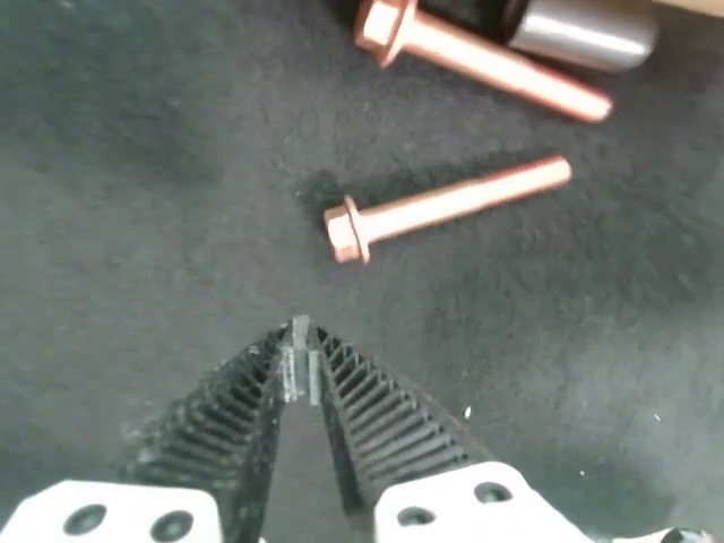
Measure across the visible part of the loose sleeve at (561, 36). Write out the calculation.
True size ≈ 3.9 cm
Endpoints: (503, 36), (655, 36)
Size in pixels = 655 − 503 = 152 px
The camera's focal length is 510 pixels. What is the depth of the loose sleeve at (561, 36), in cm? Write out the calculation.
Depth = focal length × true size / size in pixels = 510 × 3.9 / 152 = 13.1 cm
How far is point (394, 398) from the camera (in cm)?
10.1
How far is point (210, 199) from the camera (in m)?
0.159
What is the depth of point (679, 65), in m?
0.151
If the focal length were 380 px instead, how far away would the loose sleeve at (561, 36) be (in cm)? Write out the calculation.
Depth = focal length × true size / size in pixels = 380 × 3.9 / 152 = 9.8 cm
